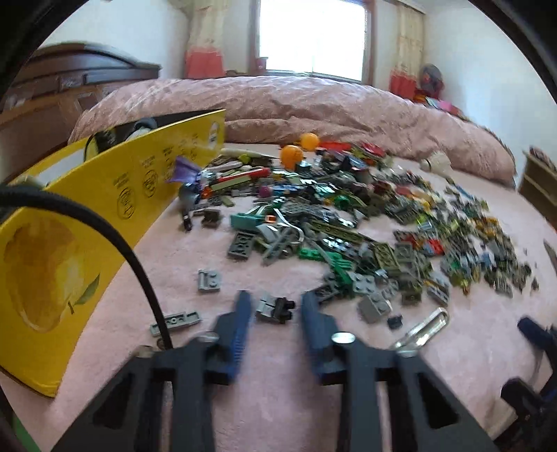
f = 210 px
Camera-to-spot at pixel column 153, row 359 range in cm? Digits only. 6.2
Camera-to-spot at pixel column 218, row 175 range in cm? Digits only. 30.6
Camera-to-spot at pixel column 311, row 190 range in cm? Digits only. 22.7
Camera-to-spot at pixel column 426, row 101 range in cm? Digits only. 161.4
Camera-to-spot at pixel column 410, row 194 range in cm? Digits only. 26.4
